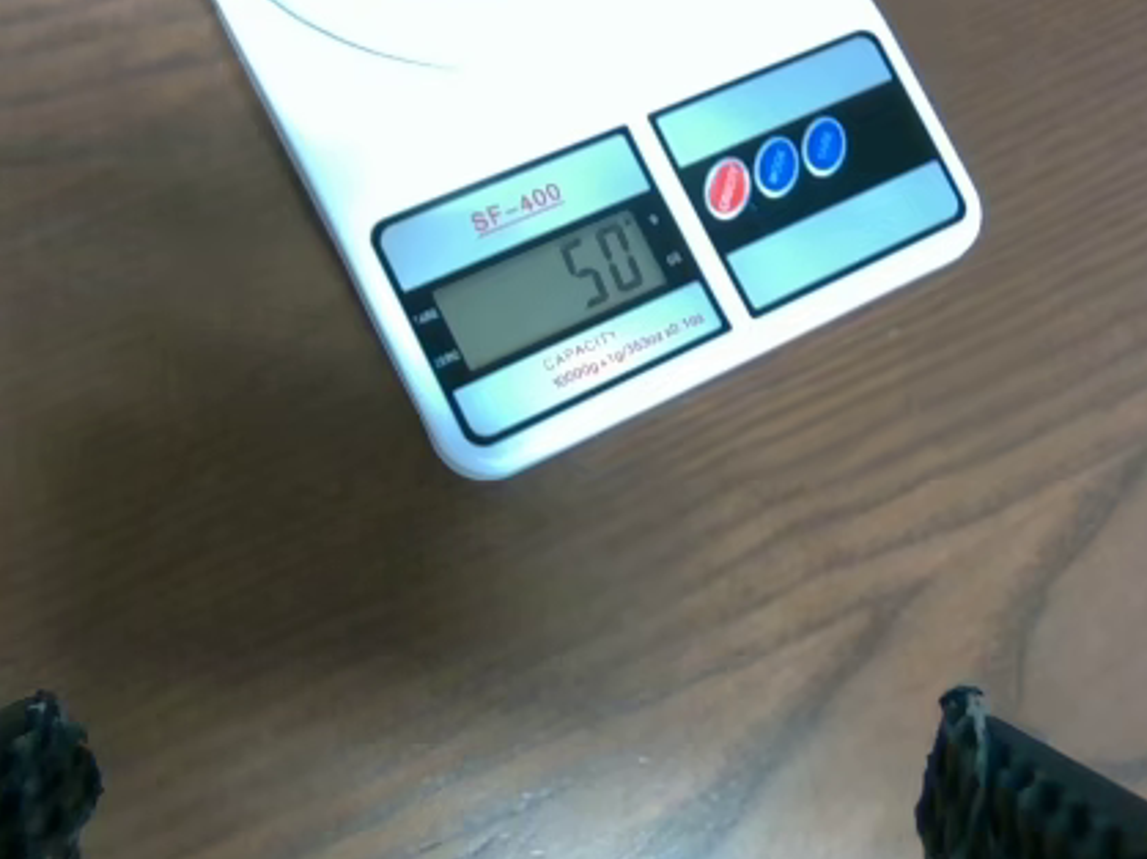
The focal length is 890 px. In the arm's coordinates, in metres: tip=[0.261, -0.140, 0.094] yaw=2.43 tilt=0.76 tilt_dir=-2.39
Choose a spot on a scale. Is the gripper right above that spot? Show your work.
Scale: pixel (627, 160)
Where the gripper would land: (459, 744)
Offset right in the image: about 0.035 m
Offset up in the image: about 0.131 m
Image right, in the arm's axes = (cos(yaw), sin(yaw)) = (cos(2.43), sin(2.43)) = (-0.757, 0.653)
Image up, in the arm's axes = (-sin(yaw), cos(yaw)) = (-0.653, -0.757)
Move = offset right * image right + offset up * image up = 0.035 * (-0.757, 0.653) + 0.131 * (-0.653, -0.757) = (-0.112, -0.076) m
Goal = tip + move = (0.261, -0.140) + (-0.112, -0.076) = (0.149, -0.216) m
Distance to move = sqrt((-0.112)^2 + (-0.076)^2) = 0.135 m
Lined up (within 0.02 m)? 0.135 >= 0.02, so no
